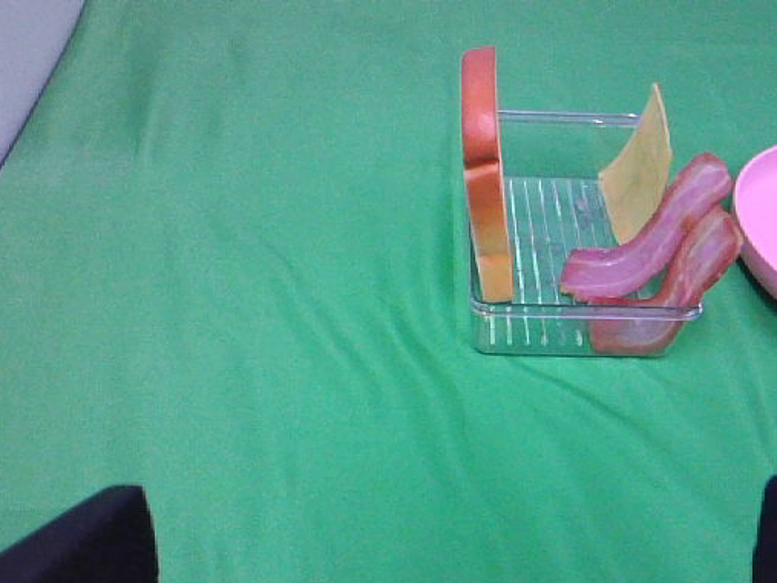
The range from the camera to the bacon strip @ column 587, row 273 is 19.6 inches.
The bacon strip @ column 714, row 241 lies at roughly 16.8 inches from the camera.
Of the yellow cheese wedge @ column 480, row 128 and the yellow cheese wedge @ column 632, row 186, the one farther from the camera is the yellow cheese wedge @ column 632, row 186.
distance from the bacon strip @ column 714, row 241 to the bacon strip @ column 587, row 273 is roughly 3.6 inches
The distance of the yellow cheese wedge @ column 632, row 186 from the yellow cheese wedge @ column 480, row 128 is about 6.4 inches.
